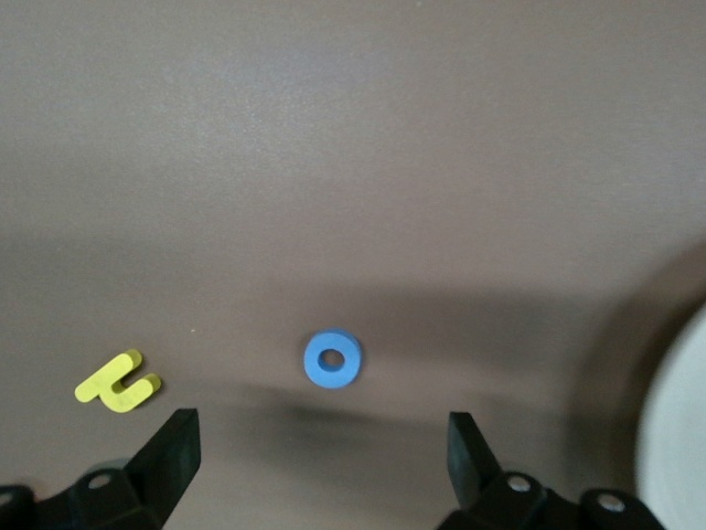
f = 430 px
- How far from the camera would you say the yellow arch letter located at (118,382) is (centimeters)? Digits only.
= 19.8
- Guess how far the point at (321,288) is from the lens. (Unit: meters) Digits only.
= 0.190
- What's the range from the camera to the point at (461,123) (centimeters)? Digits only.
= 17.9
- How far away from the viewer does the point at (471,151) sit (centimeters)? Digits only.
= 18.0
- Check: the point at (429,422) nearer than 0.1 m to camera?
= no
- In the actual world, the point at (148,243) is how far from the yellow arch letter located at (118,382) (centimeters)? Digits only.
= 6.7
